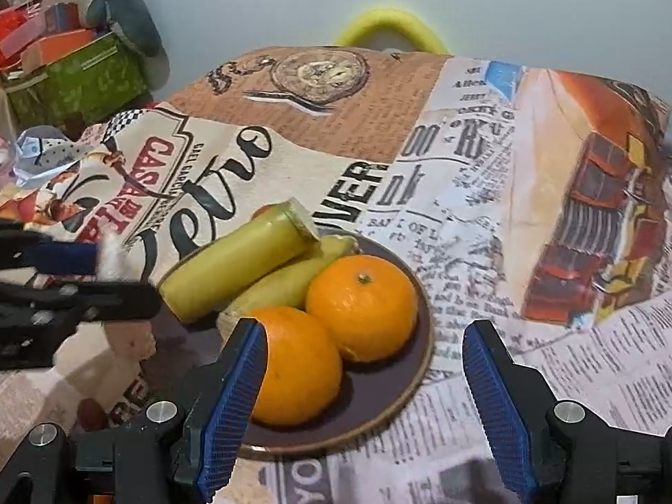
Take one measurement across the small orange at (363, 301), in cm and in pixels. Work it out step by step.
Physical size ≈ 6.4 cm
Opposite edges: (332, 263), (401, 347)
Apparent size = √((401 - 332)² + (347 - 263)²) = 109 px
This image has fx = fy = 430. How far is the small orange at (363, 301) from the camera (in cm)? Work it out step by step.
Depth = focal length · physical size / apparent size = 430 · 6.4 / 109 = 25.2 cm
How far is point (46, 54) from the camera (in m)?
1.05
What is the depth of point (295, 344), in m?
0.20
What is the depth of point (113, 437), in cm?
6.9
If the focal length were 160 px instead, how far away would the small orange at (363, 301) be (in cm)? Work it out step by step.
Depth = focal length · physical size / apparent size = 160 · 6.4 / 109 = 9.4 cm
